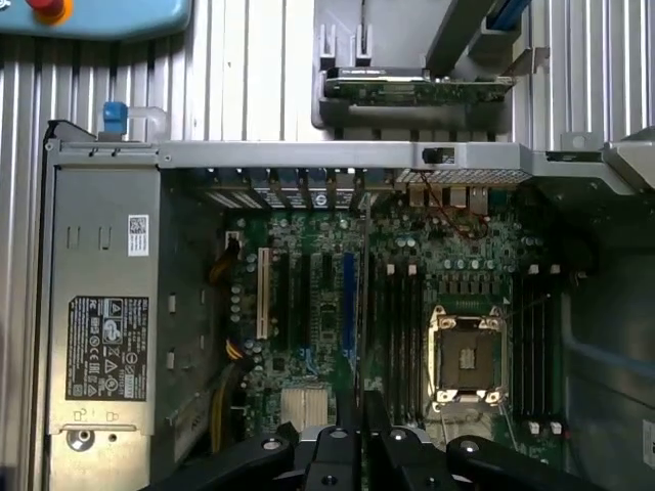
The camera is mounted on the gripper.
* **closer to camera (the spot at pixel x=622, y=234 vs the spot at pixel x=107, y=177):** The spot at pixel x=107, y=177
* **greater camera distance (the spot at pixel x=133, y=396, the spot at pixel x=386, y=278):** The spot at pixel x=386, y=278
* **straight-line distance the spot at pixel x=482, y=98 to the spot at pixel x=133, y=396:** 37.0 cm
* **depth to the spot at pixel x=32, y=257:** 41.1 cm
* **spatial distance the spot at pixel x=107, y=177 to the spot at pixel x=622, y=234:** 37.0 cm
